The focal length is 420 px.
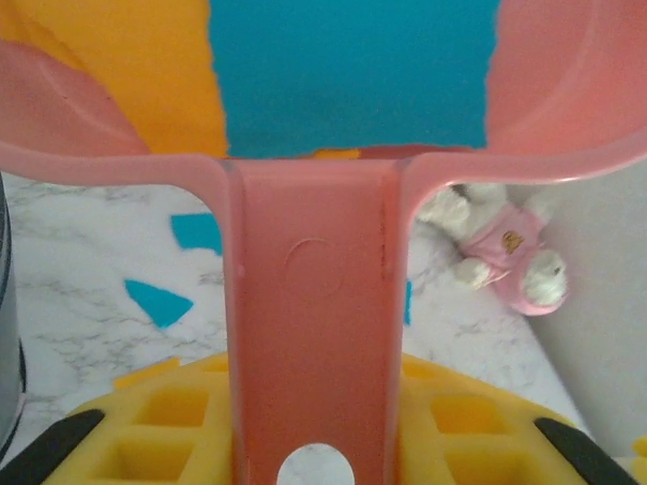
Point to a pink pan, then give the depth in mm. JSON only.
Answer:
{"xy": [317, 296], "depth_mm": 61}

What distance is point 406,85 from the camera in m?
0.09

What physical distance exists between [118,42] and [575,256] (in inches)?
30.98

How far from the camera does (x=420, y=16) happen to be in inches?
3.39

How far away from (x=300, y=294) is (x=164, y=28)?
0.213ft

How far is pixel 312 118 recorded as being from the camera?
88 mm

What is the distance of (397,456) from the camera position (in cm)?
6.7

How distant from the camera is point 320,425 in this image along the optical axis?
0.07 metres

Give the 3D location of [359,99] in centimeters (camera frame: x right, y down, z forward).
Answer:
(0.8, -3.0, 8.8)

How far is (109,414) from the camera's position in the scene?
2.72 inches

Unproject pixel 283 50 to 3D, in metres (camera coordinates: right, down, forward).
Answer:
(-0.008, -0.040, 0.087)

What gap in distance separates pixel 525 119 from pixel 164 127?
2.96 inches

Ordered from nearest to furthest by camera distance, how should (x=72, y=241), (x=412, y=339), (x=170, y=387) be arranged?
(x=170, y=387) → (x=72, y=241) → (x=412, y=339)

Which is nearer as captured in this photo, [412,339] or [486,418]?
[486,418]

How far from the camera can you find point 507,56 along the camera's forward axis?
8.6 centimetres

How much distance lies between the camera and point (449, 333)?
628 millimetres

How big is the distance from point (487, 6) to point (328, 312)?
72 mm

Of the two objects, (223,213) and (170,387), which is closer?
(223,213)
